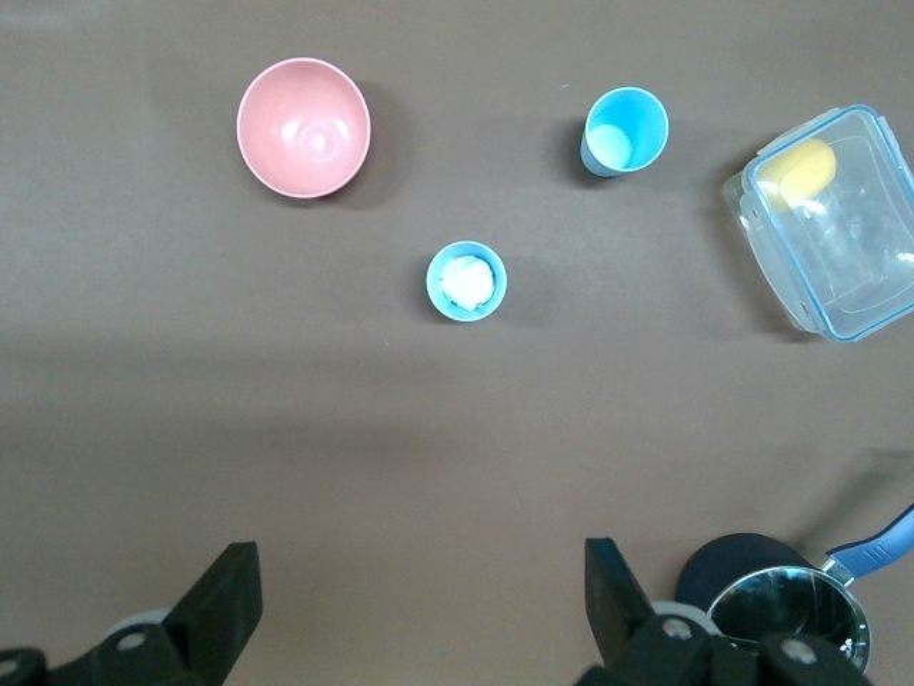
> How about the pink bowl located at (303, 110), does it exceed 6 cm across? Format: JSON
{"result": true}
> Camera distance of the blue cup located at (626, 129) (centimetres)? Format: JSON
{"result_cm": 57.0}
